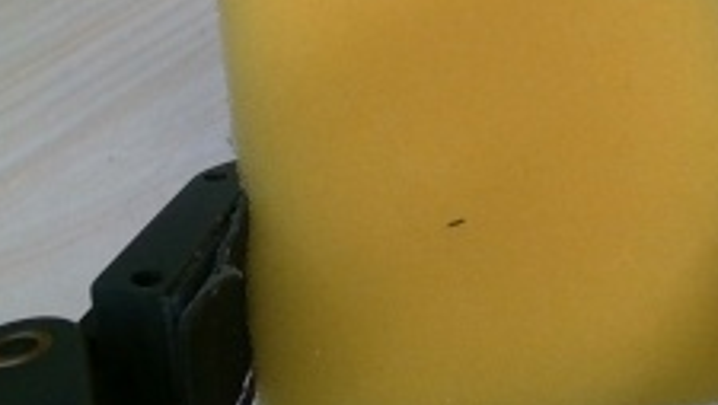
Prompt: Point to the sponge. Answer "missing" if you can't see it.
Response: [483, 106]

Prompt: Which of pixel [694, 352] and pixel [7, 23] is at the greater distance from the camera?
Response: Pixel [7, 23]

